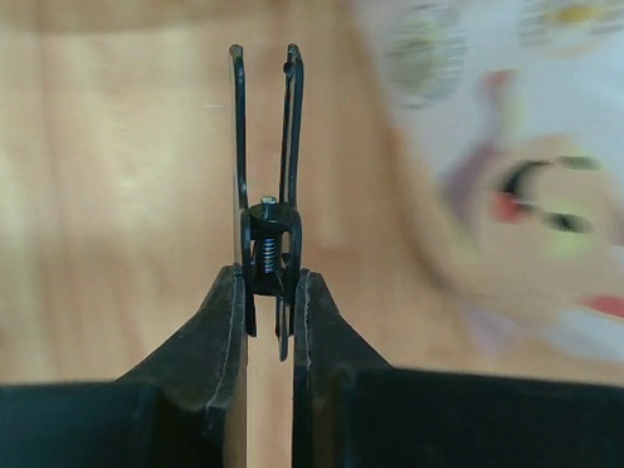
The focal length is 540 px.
Q: the camera and the blurred bag at (x=596, y=139) less than 100 mm apart? Return a boolean.
A: false
Q: nearer the camera? point (x=157, y=38) or point (x=614, y=352)
A: point (x=614, y=352)
Q: Who is nearer to the camera, point (x=254, y=42) or point (x=584, y=209)?
A: point (x=584, y=209)
Q: What is the depth value of point (x=276, y=101)?
A: 333 mm
Q: i need the depth for point (x=190, y=136)
A: 329 mm
